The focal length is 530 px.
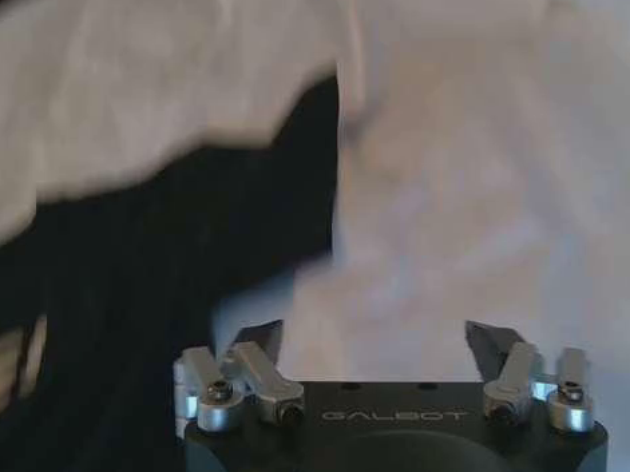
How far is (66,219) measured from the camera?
1.595ft

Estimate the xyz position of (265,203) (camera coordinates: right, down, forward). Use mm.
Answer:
(-36, -24, 390)

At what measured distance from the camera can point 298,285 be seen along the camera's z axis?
1.099 ft

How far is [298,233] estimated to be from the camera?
1.185 feet

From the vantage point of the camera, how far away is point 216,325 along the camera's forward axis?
336mm

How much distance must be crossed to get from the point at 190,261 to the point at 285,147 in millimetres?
119

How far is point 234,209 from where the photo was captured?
398mm

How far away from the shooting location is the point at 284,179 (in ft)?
1.311

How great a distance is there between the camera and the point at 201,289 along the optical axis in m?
0.360

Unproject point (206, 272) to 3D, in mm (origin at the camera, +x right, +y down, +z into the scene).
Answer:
(-74, 25, 369)

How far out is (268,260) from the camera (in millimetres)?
356

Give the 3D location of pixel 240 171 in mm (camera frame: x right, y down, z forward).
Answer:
(-60, -52, 425)

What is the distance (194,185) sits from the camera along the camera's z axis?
439 millimetres
